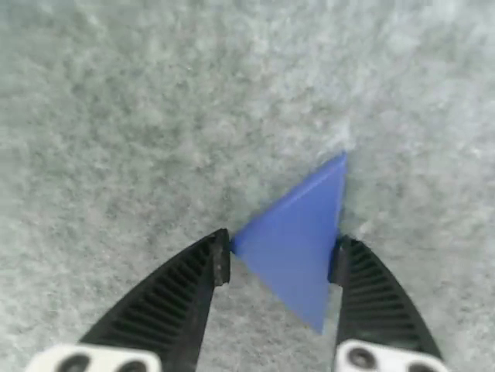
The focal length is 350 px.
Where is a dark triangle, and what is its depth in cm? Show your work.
Location: (302, 225)
Opposite edges: (243, 228), (335, 242)
Size in the image = sqrt((335 - 243)**2 + (242 - 228)**2) = 93 px
Actual size ~ 3.1 cm
Depth = focal length * actual size / size in the image = 350 * 3.1 / 93 = 11.7 cm
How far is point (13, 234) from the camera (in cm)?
13.2
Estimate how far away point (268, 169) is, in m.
0.115
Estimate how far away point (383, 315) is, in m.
0.088
